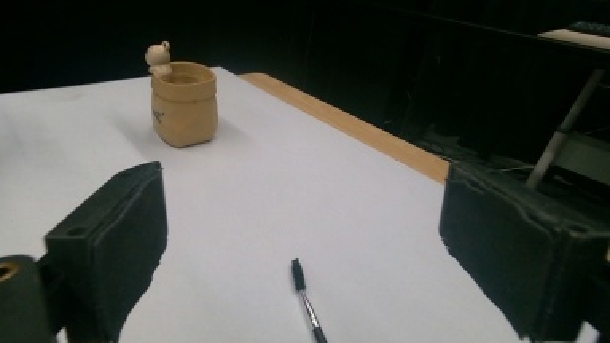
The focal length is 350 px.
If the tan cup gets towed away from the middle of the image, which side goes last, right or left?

right

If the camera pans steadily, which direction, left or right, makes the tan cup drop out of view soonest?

right

